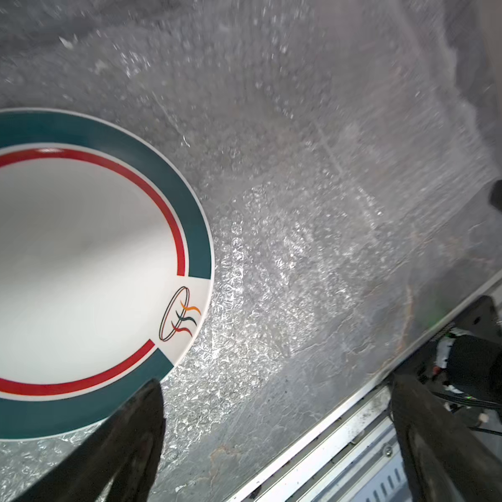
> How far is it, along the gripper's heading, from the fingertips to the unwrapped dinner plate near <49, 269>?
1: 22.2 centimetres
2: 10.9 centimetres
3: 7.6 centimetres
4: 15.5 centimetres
2
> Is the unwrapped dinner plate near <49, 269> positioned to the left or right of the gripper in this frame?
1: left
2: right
1
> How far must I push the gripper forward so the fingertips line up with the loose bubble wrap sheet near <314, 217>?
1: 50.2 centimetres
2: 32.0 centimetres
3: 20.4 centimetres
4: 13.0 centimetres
3
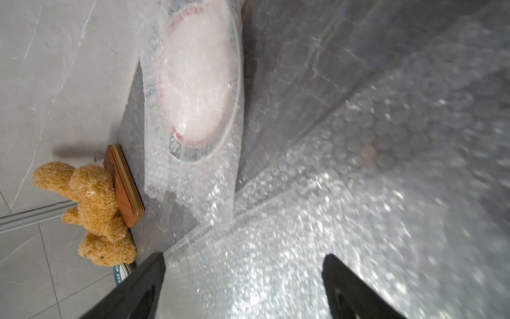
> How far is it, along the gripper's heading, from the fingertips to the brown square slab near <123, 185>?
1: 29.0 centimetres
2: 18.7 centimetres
1
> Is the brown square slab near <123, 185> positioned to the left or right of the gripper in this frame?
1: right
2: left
2
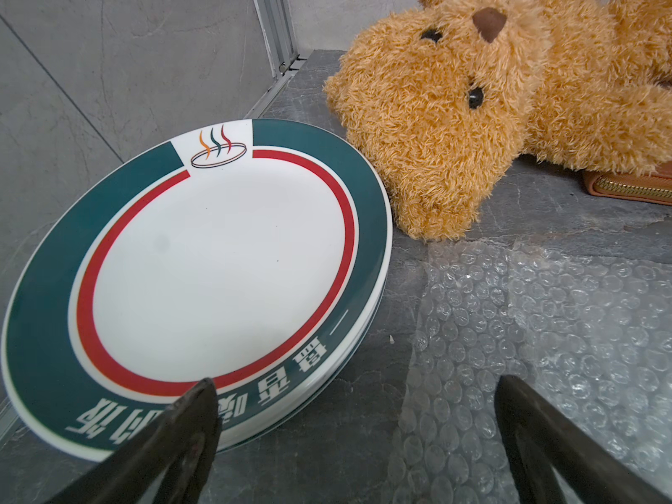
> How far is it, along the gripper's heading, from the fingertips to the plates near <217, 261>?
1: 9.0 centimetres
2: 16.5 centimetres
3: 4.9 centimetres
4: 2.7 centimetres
1
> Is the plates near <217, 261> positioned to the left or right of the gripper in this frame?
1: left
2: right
1
